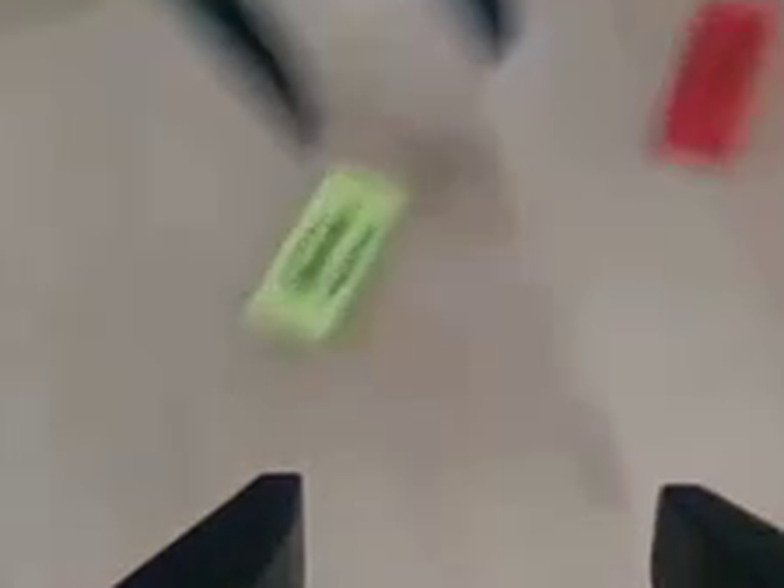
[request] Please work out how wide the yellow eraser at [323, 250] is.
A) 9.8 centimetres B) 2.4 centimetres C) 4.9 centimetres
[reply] B)
